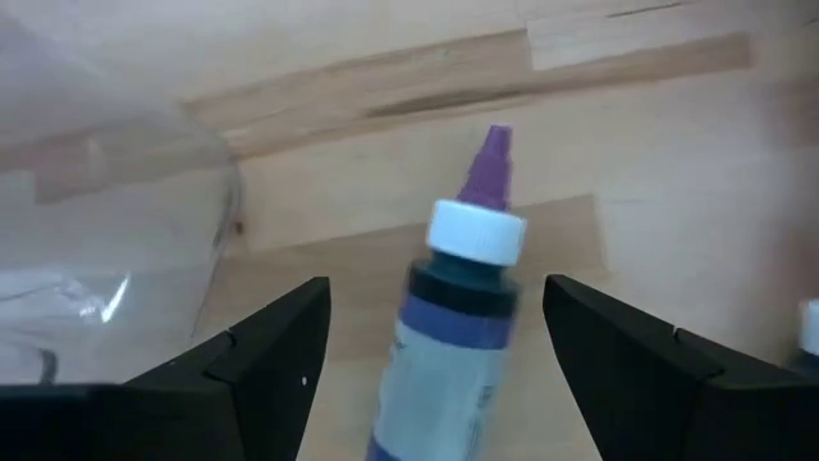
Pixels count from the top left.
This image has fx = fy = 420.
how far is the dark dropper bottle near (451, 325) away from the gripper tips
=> approx 0.7 cm
